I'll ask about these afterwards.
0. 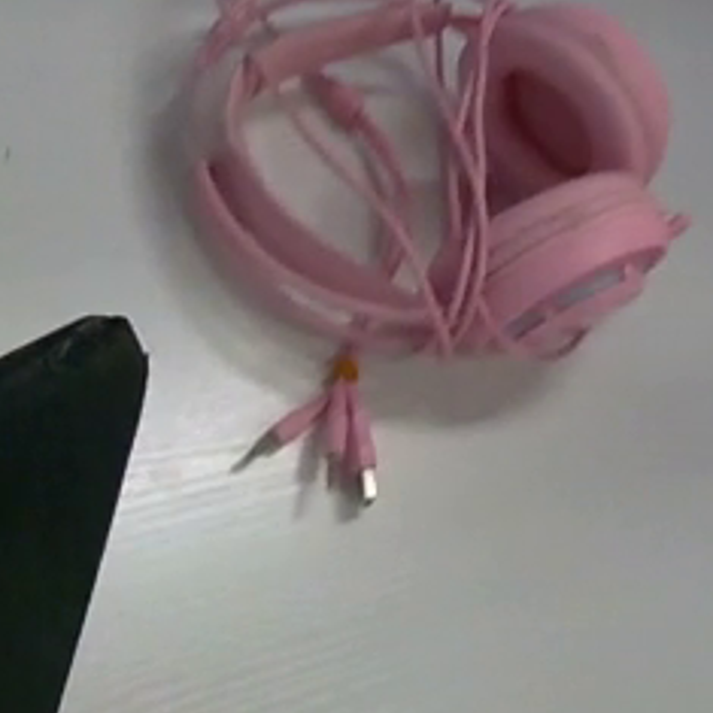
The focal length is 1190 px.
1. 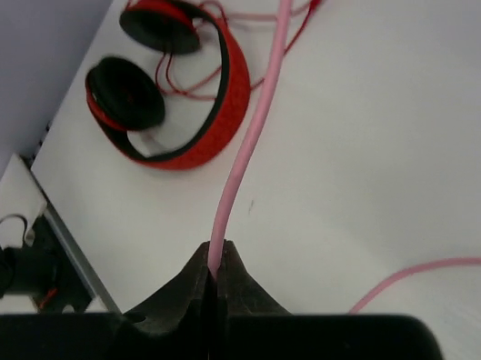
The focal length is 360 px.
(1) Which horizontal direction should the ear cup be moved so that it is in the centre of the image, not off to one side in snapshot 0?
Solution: Left.
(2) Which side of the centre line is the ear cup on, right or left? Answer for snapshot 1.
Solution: Left.
